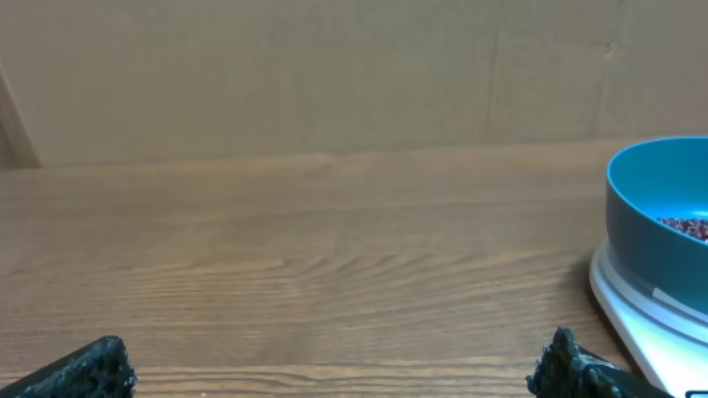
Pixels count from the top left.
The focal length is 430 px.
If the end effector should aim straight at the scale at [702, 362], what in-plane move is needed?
Right by 20.9cm and down by 11.8cm
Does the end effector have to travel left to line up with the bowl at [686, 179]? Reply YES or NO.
NO
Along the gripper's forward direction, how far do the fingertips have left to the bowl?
About 24.2cm
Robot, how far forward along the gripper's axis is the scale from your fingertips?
About 11.5cm
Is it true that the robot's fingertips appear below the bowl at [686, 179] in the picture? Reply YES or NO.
YES
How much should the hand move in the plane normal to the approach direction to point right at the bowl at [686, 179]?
Right by 26.8cm and down by 5.4cm
